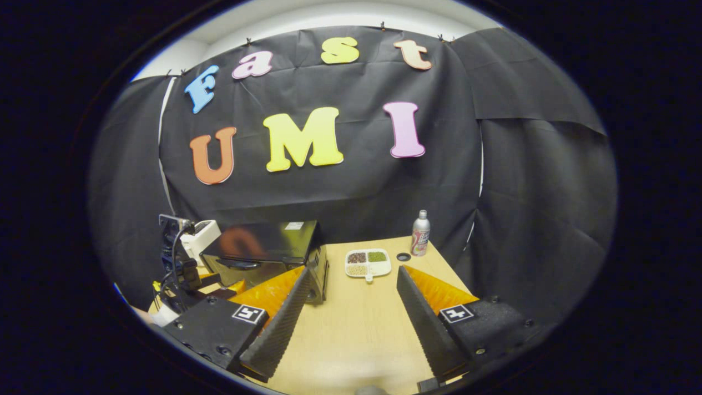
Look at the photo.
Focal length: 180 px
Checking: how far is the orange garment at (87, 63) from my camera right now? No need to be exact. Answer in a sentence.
I can't answer that: there isn't an orange garment in the photo.

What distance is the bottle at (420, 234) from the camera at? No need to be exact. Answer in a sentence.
From the viewpoint of this photo, the bottle at (420, 234) is 22 inches away.

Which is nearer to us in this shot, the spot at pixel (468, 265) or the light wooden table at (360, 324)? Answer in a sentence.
Weighing the spot at pixel (468, 265) against the light wooden table at (360, 324) for camera distance, the nearer is the light wooden table at (360, 324).

